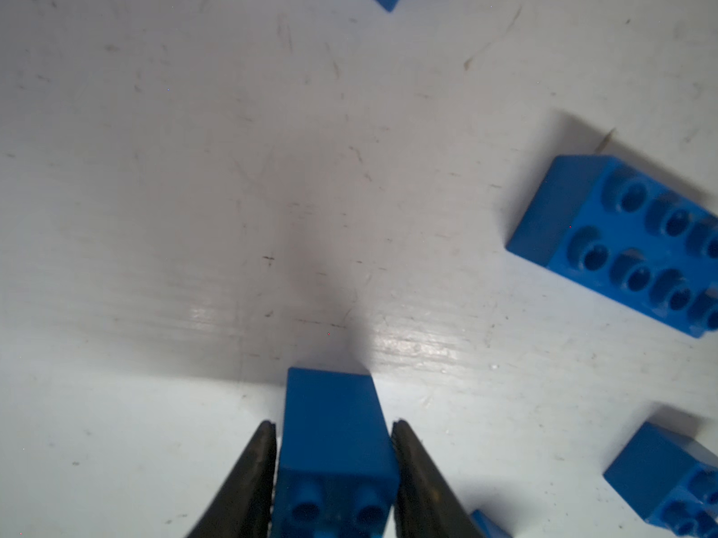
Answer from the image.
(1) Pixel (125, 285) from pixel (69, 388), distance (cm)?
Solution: About 4.3 centimetres
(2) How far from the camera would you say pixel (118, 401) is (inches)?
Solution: About 4.0 inches
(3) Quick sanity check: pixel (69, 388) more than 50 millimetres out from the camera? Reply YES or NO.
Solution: YES
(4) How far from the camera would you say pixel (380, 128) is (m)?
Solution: About 0.088 metres
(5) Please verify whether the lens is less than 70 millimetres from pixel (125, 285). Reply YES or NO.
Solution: NO
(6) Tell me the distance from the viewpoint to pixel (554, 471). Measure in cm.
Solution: About 14.6 centimetres
